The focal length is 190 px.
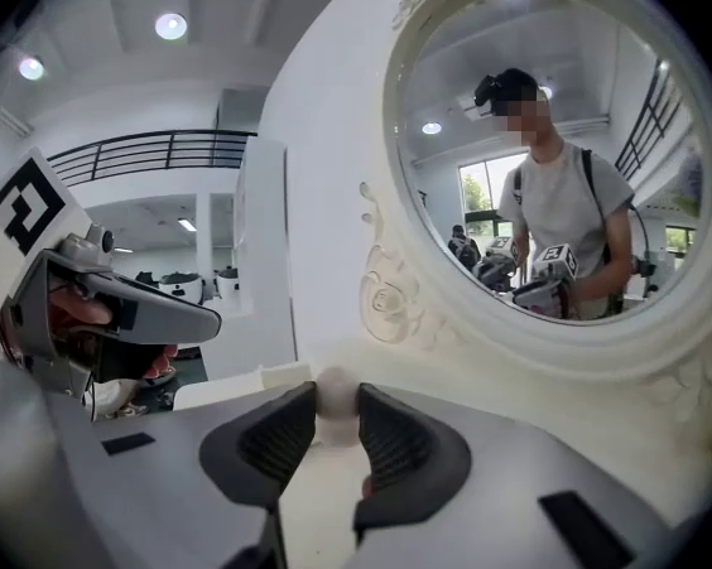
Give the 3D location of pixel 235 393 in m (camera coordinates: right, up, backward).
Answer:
(-0.248, -0.226, -0.317)

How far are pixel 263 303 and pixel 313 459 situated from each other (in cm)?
102.3

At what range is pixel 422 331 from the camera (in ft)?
0.945

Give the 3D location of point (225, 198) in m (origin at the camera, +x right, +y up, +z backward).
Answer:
(-2.025, 1.379, -2.474)

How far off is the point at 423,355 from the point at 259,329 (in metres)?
1.057

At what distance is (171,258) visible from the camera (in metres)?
2.685

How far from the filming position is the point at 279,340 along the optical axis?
1.135m

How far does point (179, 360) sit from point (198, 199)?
2280mm

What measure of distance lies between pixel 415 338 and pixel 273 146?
4.573ft

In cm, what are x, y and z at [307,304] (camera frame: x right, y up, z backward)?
(-23.7, -9.9, -90.6)

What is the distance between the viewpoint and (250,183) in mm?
986

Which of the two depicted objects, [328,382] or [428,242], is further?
[428,242]

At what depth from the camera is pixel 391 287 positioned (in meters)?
0.318

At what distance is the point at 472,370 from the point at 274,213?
1214mm

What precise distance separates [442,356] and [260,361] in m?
1.162

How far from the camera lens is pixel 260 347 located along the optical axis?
107.2 centimetres

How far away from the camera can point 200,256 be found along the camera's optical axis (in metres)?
2.292

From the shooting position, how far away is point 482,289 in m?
0.225

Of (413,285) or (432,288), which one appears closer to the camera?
(432,288)

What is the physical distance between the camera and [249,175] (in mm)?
979

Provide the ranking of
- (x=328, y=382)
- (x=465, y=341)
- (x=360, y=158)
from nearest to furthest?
(x=328, y=382)
(x=465, y=341)
(x=360, y=158)

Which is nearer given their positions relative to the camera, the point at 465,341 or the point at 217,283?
the point at 465,341

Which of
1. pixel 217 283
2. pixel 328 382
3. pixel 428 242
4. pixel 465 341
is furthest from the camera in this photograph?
pixel 217 283
